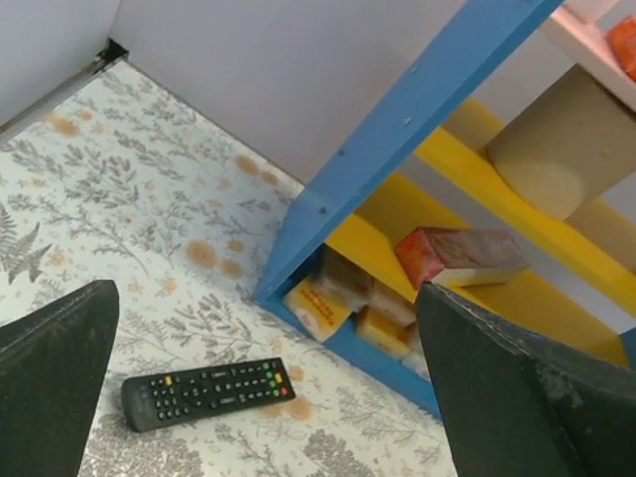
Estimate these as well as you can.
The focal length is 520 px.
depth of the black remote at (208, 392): 18.5 in.
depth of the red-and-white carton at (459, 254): 22.2 in.
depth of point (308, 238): 21.2 in.
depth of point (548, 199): 19.4 in.
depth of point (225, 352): 21.0 in.
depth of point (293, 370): 22.6 in.
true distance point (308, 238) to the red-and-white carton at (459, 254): 6.5 in.
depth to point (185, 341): 20.2 in.
